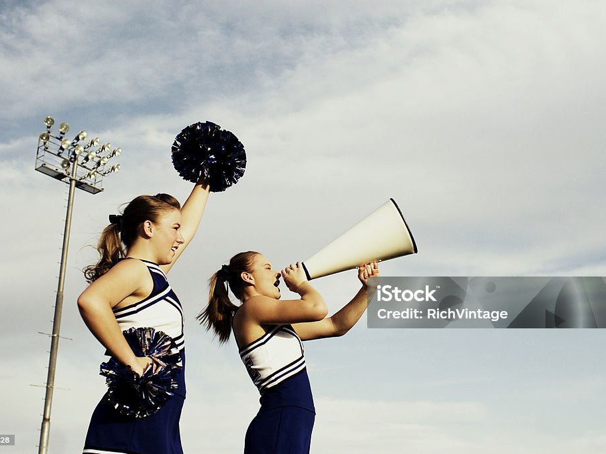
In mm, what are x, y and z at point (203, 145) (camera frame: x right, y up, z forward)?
(-662, 543, 4896)

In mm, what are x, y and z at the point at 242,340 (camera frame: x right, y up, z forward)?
(-407, -761, 4967)

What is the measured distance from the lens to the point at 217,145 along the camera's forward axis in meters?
4.91

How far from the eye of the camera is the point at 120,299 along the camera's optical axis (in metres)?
3.43

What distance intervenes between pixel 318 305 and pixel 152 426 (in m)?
1.42

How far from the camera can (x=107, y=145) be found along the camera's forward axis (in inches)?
806

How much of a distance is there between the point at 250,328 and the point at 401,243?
1148mm

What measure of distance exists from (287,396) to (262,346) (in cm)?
37

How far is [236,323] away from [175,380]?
1486mm

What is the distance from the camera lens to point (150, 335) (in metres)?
3.49

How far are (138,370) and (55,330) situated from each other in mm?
15821

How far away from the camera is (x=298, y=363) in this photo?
486cm

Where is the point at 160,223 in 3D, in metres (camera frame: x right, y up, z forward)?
(-0.74, 0.02, 3.84)

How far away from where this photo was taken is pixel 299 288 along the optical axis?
4664mm

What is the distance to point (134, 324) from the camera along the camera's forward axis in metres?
3.54

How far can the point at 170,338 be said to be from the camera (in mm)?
3547

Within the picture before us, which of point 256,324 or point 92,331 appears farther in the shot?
point 256,324

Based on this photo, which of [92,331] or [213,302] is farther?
[213,302]

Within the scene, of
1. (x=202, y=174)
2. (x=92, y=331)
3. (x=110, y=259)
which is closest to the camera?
(x=92, y=331)

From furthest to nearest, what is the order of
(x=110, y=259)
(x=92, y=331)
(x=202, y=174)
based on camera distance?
1. (x=202, y=174)
2. (x=110, y=259)
3. (x=92, y=331)

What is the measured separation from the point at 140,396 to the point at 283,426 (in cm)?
150

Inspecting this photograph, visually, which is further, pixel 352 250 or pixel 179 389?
pixel 352 250

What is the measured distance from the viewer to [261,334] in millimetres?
4878
